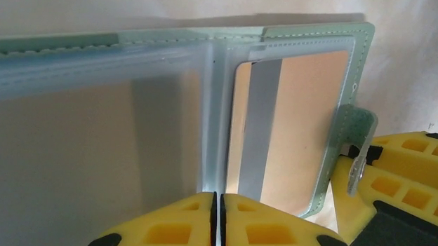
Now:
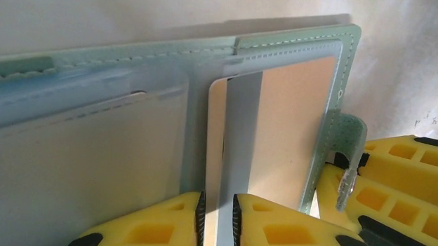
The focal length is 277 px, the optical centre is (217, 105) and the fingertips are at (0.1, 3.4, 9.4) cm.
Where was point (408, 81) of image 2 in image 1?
[421, 81]
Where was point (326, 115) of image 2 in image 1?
[339, 107]
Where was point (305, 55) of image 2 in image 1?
[321, 47]
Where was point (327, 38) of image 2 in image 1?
[342, 33]
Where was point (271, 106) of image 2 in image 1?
[291, 93]
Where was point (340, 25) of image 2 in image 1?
[355, 22]
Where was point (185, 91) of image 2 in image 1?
[216, 71]
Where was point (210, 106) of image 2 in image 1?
[236, 87]
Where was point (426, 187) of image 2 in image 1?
[436, 177]
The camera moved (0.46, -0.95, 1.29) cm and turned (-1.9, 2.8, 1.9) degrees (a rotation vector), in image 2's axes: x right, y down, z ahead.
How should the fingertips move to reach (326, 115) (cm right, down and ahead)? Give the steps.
In image 1: (339, 107)
Lens distortion: small
With the camera's turn undone = (339, 107) rotated by (1.9, -2.8, -1.9) degrees = (323, 94)
Shift in y = 94 − 115 = -21 px
Pixels from centre = 94 − 105 = -11 px
Depth = (focal length × move down − pixels from centre × move ahead) / shift = (277 × (-0.95) − (-11) × 1.29) / (-21) = (-263.15 − (-14.19)) / (-21) = -248.96 / (-21) = 11.9 cm
Right of the camera = (x − centre x) × depth / focal length = (326 − 217) × 11.9 / 277 = 4.7 cm
Down from the camera = (y − centre y) × depth / focal length = (115 − 105) × 11.9 / 277 = 0.4 cm
From the fingertips = (right, down, depth) − fingertips = (4.7, 0.4, 11.9) − (0.1, 3.4, 9.4) = (4.6, -3.0, 2.5) cm
Is that point where the fingertips would close? no
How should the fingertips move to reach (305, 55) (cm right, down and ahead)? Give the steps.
In image 1: (321, 47)
Lens distortion: small
With the camera's turn undone = (321, 47) rotated by (1.9, -2.8, -1.9) degrees = (304, 35)
Shift in y = 35 − 55 = -20 px
Pixels from centre = 35 − 105 = -70 px
Depth = (focal length × move down − pixels from centre × move ahead) / shift = (277 × (-0.95) − (-70) × 1.29) / (-20) = (-263.15 − (-90.3)) / (-20) = -172.85 / (-20) = 8.6 cm
Right of the camera = (x − centre x) × depth / focal length = (305 − 217) × 8.6 / 277 = 2.7 cm
Down from the camera = (y − centre y) × depth / focal length = (55 − 105) × 8.6 / 277 = -1.6 cm
From the fingertips = (right, down, depth) − fingertips = (2.7, -1.6, 8.6) − (0.1, 3.4, 9.4) = (2.6, -5.0, -0.8) cm
Is that point where the fingertips would close? no
